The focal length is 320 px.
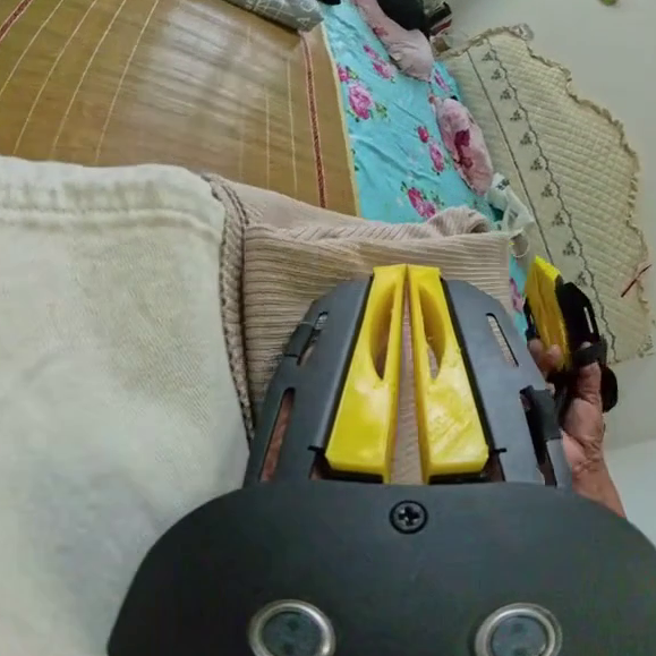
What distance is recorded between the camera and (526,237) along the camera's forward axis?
1.535 metres

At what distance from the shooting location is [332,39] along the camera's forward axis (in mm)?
801

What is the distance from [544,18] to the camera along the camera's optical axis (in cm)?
128.2

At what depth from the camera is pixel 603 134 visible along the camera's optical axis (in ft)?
3.806

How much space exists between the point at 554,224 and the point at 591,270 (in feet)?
1.121

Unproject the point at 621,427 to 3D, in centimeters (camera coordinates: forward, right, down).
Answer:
(142.6, 178.9, 74.0)

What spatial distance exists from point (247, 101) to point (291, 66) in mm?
233

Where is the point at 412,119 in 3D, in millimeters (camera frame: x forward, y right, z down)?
(1034, 305, -806)

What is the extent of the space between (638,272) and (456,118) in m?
1.319

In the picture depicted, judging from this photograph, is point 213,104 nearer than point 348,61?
Yes

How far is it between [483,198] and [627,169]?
95.9 centimetres

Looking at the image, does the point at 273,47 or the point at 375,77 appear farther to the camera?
the point at 375,77

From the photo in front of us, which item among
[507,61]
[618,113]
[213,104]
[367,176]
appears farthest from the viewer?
[507,61]

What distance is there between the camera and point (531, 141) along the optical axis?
1454 mm

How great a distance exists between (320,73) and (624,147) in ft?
5.949

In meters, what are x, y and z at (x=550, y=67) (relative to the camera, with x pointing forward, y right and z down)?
(1.304, 1.439, -1.741)

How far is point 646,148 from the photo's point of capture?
1015mm

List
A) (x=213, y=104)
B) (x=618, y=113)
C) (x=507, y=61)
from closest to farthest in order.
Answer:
(x=213, y=104), (x=618, y=113), (x=507, y=61)

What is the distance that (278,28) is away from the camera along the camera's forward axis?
61.5 cm

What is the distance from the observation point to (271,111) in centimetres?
57.7

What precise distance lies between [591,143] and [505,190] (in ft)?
2.265

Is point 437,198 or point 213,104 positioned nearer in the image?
point 213,104

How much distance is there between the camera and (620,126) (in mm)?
1084
